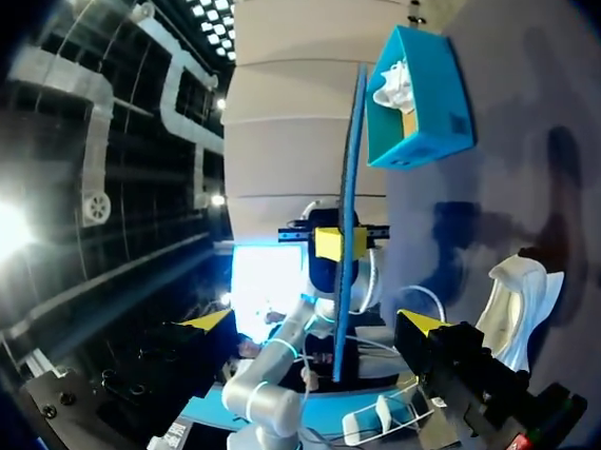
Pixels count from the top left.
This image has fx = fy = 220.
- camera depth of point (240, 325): 1.82 m
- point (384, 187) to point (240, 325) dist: 1.82 m
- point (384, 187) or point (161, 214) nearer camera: point (384, 187)
